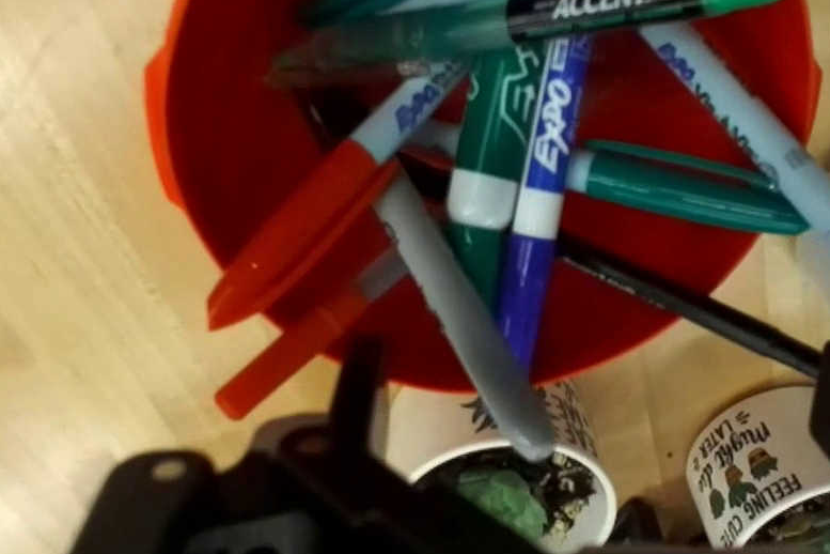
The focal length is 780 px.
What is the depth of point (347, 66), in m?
0.203
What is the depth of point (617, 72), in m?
0.224
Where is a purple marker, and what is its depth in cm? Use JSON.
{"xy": [529, 264], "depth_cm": 19.4}
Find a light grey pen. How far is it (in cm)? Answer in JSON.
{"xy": [453, 298], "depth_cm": 18.1}
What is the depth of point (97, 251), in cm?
27.5
